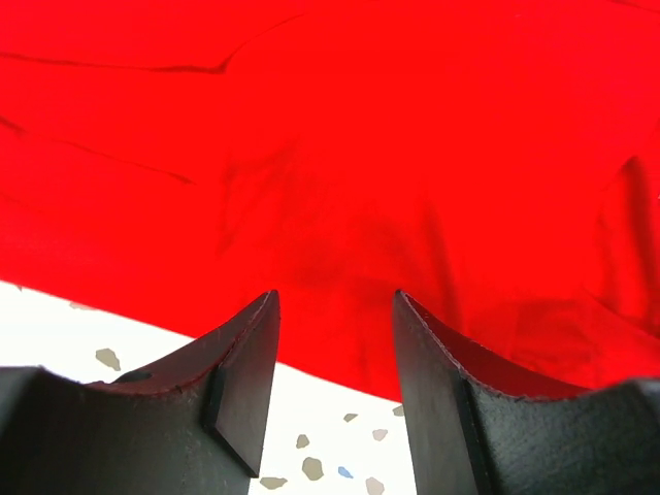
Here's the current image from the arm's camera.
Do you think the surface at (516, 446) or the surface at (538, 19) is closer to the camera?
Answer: the surface at (516, 446)
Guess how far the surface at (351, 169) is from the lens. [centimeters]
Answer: 20.0 cm
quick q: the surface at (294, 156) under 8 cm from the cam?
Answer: no
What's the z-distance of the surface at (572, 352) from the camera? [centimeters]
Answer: 20.5 cm
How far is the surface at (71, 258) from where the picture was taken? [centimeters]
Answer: 23.7 cm
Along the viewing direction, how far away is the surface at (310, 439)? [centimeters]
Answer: 25.0 cm
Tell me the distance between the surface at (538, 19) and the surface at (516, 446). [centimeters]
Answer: 18.1 cm
